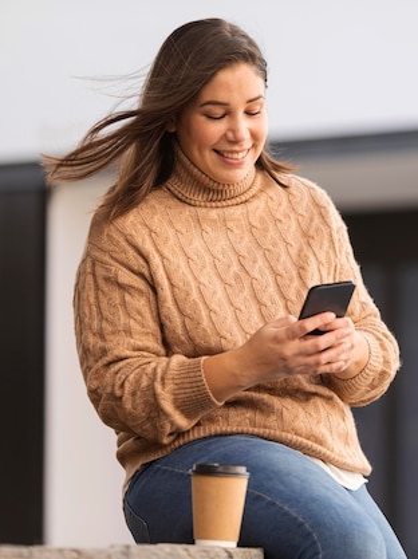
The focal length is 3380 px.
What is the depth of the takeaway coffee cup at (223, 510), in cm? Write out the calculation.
Edges: (219, 464), (219, 546)
Physical size ≈ 11.0 cm
Size in the image = 546 - 464 = 82 px
Depth = focal length * physical size / size in the image = 3380 * 11.0 / 82 = 453.4 cm
